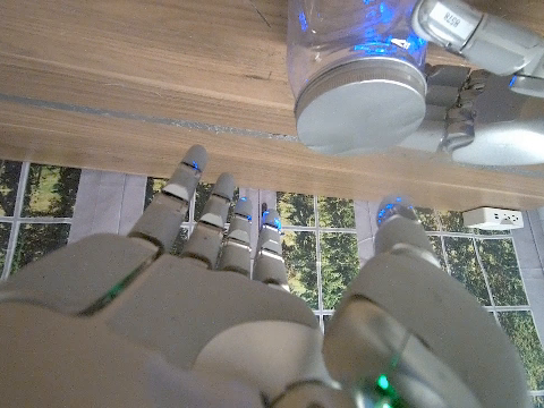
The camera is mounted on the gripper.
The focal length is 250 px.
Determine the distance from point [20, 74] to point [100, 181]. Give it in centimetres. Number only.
30.6

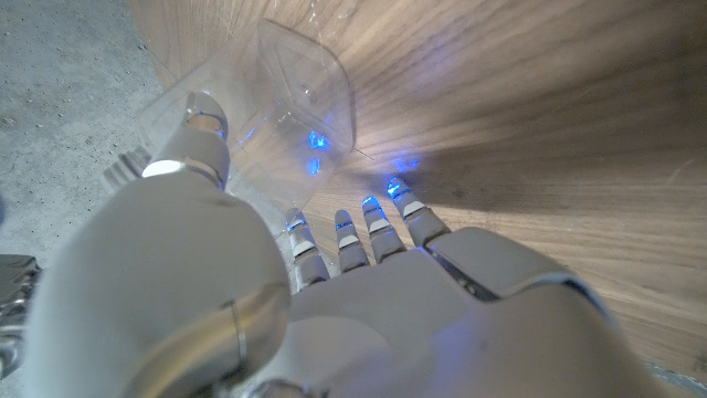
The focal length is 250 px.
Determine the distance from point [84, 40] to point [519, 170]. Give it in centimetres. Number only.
74.9

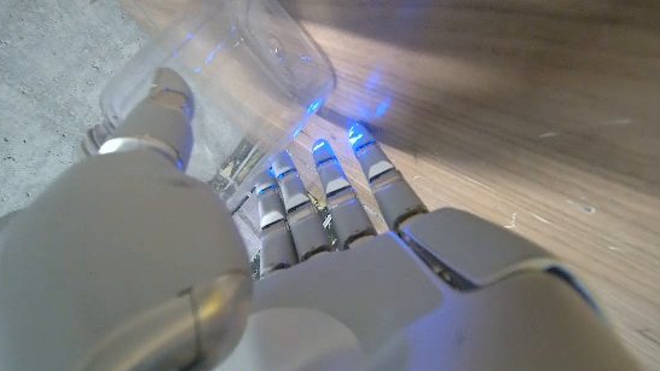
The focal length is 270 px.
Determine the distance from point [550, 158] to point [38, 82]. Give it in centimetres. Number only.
81.0

